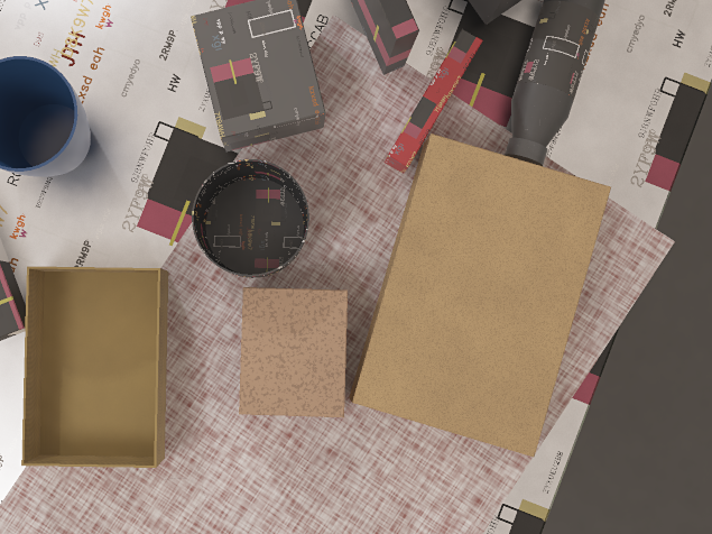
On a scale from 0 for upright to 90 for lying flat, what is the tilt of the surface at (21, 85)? roughly 7 deg
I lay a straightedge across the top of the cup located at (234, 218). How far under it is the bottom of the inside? roughly 7.5 centimeters
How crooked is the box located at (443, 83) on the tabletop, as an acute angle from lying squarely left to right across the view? roughly 60 deg
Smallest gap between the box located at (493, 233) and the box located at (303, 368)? roughly 0.6 centimeters
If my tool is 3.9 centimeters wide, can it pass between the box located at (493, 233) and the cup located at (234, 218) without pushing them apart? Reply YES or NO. YES
